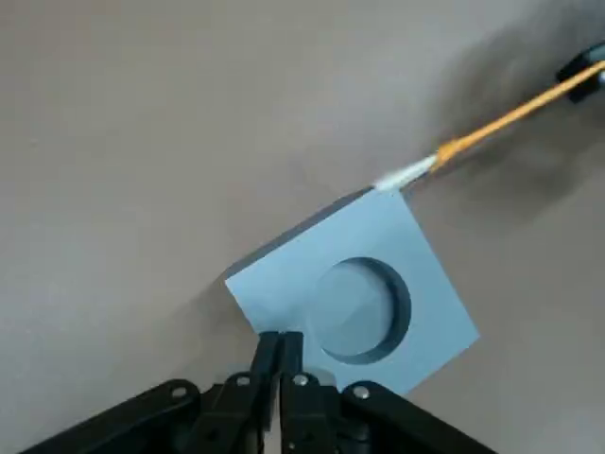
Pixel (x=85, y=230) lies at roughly 218mm from the camera.
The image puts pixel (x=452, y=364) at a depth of 256mm.
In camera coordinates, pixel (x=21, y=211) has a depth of 212mm.
